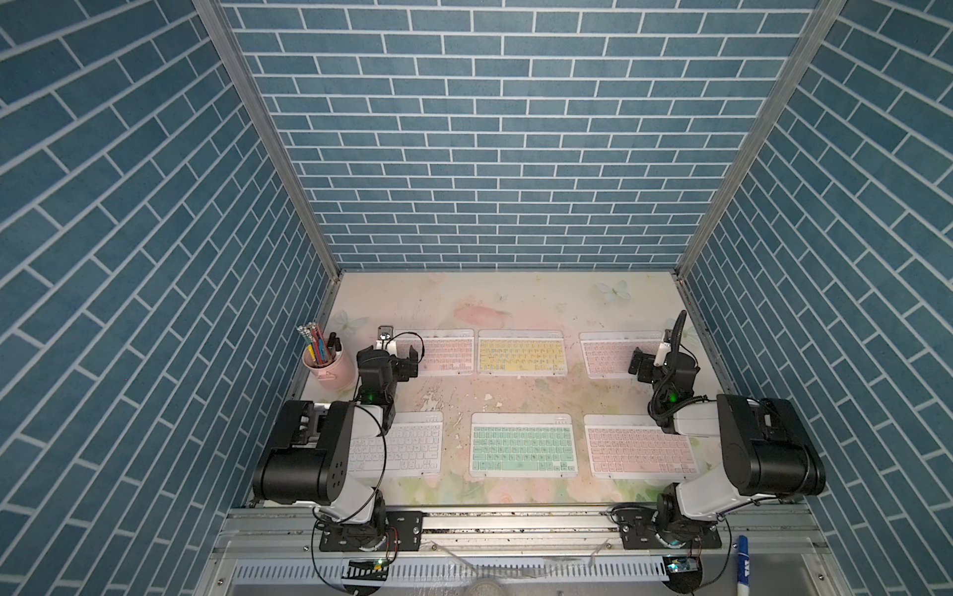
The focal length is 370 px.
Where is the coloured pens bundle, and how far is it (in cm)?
(322, 352), 88.3 cm
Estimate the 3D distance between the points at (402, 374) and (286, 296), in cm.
41.7
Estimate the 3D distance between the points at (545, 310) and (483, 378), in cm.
30.7
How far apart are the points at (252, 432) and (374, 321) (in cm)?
40.6
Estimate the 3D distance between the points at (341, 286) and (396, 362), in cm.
47.9
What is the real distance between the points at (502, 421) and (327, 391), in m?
0.47
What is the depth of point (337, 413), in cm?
49.8
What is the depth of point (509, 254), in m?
1.23
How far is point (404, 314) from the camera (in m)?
1.12
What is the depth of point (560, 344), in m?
1.05
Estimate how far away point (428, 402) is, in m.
0.94
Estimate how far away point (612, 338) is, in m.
1.06
